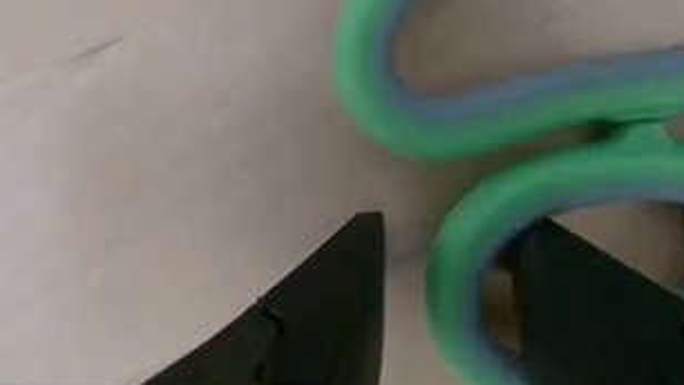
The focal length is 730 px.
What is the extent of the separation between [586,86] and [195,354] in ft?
0.197

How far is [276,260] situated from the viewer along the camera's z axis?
0.356ft

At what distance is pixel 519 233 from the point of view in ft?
0.323

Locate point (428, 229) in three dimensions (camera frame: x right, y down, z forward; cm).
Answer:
(1.3, 0.5, 10.6)

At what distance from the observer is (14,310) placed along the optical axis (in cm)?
11.2

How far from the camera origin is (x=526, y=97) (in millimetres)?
95

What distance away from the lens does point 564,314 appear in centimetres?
7.7

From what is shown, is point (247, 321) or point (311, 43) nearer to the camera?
point (247, 321)

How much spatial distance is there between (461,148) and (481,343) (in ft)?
0.091

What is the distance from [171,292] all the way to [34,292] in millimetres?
20

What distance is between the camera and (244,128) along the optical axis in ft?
0.338

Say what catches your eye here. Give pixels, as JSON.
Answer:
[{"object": "smaller handle ring", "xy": [466, 301]}]

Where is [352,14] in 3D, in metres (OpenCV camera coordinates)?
(0.001, -0.024, 0.094)

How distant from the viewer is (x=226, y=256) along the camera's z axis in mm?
108

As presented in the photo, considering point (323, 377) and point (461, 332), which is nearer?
point (323, 377)

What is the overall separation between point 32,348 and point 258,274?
0.120ft

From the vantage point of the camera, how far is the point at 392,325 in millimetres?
111

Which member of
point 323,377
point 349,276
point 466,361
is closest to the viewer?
point 323,377
